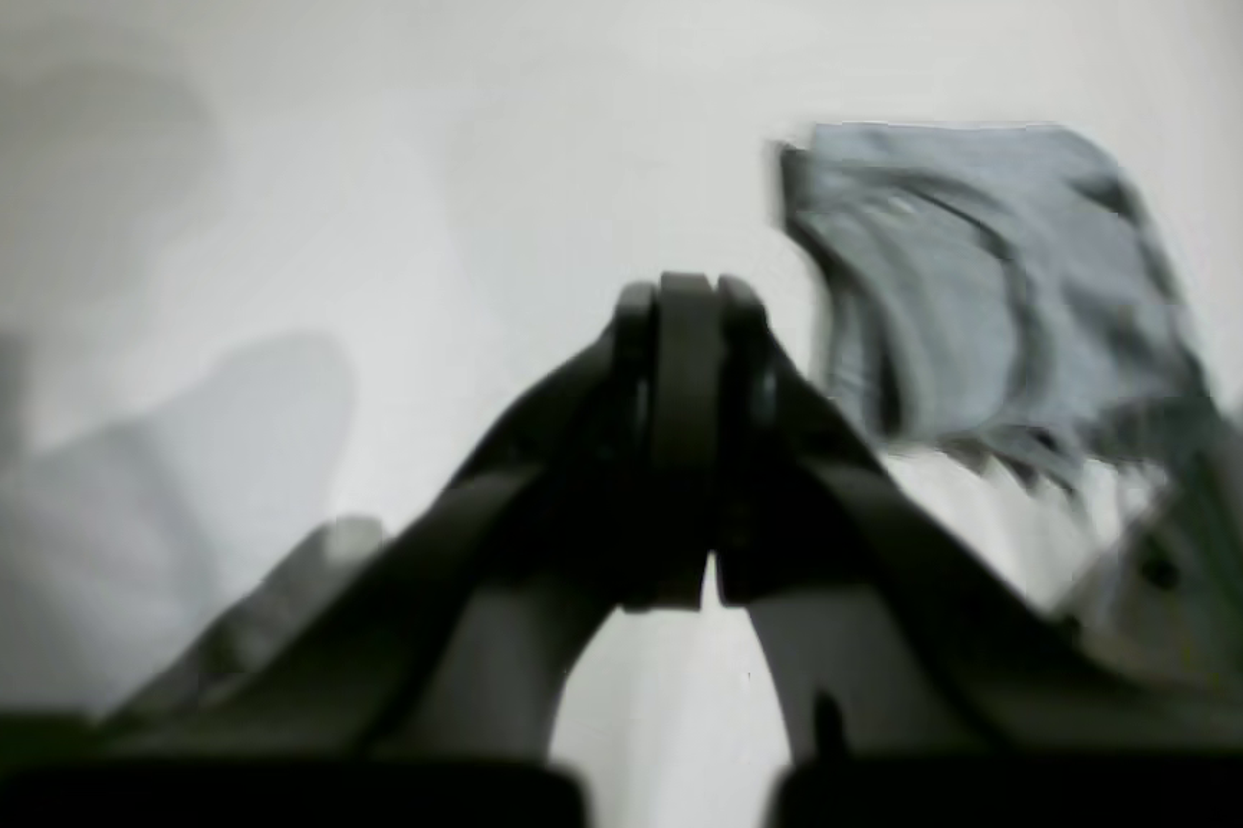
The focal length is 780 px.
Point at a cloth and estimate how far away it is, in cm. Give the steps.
Position in the image: (1012, 357)
Edge pixels: (955, 129), (1038, 474)
Size in pixels = √((1038 - 955)² + (474 - 129)²) = 355 px
Physical size ≈ 20.0 cm
Depth = focal length × physical size / size in pixels = 780 × 20.0 / 355 = 43.9 cm
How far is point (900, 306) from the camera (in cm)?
37.7
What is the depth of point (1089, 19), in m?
0.559
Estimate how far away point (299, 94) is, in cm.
25.7
